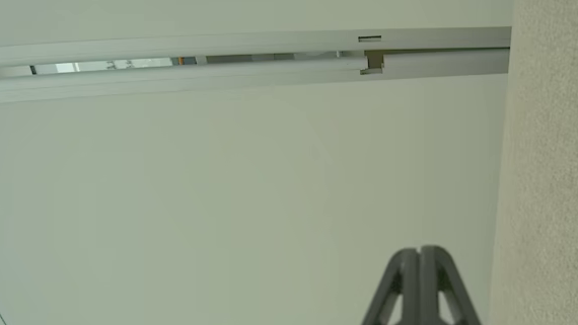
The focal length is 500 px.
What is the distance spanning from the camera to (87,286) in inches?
41.42

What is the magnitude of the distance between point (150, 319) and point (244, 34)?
61.7 centimetres

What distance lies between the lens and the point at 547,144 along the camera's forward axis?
12.26 inches

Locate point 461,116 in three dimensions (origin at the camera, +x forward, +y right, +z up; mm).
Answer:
(816, 288, 78)

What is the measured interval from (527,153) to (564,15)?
10.8 cm

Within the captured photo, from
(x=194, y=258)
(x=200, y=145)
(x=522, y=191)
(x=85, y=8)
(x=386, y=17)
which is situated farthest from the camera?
(x=194, y=258)

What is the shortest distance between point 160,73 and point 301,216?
1.074ft

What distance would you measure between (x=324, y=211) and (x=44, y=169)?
0.477 meters

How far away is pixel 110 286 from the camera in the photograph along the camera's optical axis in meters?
1.048

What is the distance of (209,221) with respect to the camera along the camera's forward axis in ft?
3.153

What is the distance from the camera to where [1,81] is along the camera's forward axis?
89.2 cm

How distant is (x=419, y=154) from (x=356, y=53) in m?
0.200

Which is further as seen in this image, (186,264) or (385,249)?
(186,264)

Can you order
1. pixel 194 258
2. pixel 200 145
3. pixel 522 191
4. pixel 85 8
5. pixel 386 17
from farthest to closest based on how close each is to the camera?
pixel 194 258
pixel 200 145
pixel 85 8
pixel 386 17
pixel 522 191

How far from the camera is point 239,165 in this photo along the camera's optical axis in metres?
0.908

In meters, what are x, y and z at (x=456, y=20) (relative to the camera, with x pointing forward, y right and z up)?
(0.752, 0.253, 0.216)

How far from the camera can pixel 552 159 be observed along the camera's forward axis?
30.3 centimetres

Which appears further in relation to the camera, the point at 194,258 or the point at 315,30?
the point at 194,258

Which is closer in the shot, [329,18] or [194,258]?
[329,18]

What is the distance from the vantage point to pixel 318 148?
87.6cm

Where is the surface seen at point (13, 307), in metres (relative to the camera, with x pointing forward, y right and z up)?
(1.097, -0.538, -0.293)

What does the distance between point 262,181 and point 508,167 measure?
54.8cm

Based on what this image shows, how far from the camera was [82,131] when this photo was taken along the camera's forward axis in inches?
36.08
